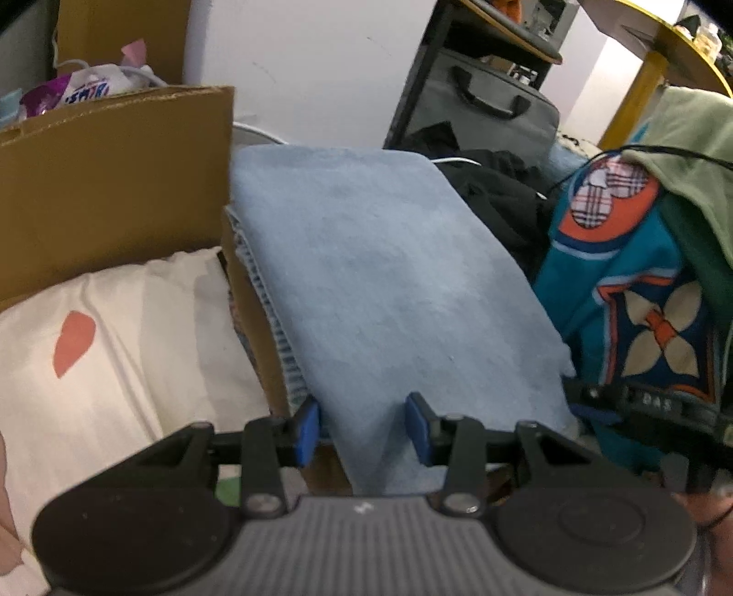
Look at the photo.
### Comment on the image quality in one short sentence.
The image is adequately lit but somewhat soft and grainy.

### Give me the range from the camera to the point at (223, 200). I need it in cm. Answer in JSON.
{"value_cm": 31.4}

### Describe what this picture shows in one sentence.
A black gripper with blue-tipped fingers is in front of a folded light-blue cloth, with cardboard, a white printed fabric and a teal patterned fabric around it.

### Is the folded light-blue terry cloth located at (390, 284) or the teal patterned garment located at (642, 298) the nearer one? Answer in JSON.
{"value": "folded light-blue terry cloth"}

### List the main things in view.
Light-blue cloth, cardboard, white printed fabric, teal patterned fabric, grey case, black gripper

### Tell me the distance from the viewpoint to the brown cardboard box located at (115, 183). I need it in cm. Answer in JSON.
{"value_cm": 22.3}

